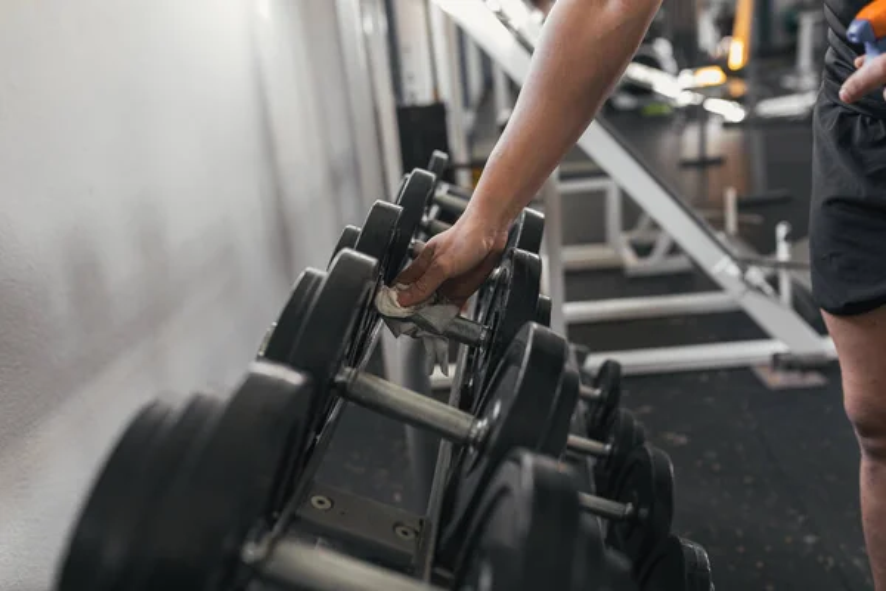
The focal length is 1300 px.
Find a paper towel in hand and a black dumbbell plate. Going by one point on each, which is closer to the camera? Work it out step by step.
Paper towel in hand: at (420, 322), depth: about 147.0 cm
Black dumbbell plate: at (505, 424), depth: about 108.5 cm
Depths: 108.5 < 147.0
Closer: black dumbbell plate
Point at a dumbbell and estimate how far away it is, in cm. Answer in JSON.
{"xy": [480, 436], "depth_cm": 117.2}
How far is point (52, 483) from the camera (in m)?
1.631
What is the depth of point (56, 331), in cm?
165.3
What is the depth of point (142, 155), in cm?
201.0
